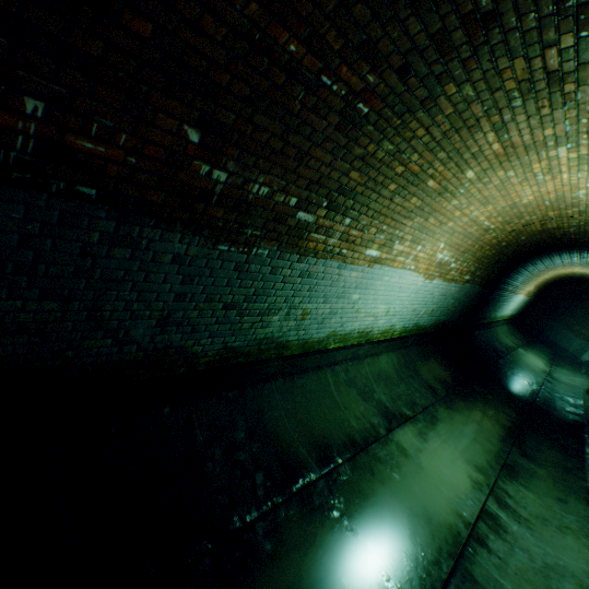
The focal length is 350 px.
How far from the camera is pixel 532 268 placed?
508 inches

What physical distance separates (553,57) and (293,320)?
3.42m

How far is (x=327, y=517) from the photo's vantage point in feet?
12.6

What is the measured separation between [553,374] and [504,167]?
619 inches

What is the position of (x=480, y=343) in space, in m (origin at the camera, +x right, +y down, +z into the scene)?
(7.28, 1.93, 13.29)

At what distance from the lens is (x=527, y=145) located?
3751 millimetres

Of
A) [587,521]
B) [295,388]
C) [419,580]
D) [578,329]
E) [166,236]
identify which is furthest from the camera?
[578,329]

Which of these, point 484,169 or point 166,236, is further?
point 484,169

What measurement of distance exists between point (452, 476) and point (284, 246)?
4849 mm

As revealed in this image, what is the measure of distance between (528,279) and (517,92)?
48.2ft

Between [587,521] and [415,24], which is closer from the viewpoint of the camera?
[415,24]

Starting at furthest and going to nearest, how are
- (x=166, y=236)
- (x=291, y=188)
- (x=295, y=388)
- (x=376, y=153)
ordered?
(x=295, y=388)
(x=376, y=153)
(x=291, y=188)
(x=166, y=236)

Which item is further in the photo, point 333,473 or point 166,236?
point 333,473

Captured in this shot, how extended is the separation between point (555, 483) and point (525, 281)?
420 inches

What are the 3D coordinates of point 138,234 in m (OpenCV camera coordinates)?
(-1.07, -0.41, 2.48)

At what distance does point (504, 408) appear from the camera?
930 cm

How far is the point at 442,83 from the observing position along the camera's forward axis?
2.67 m

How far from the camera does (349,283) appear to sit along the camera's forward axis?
4.86 m

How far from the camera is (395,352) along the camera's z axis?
771cm

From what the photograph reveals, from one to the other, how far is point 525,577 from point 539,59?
555cm

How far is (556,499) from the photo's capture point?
587 centimetres

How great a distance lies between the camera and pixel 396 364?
7508 millimetres

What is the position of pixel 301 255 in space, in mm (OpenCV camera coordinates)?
(77, -418, 3777)
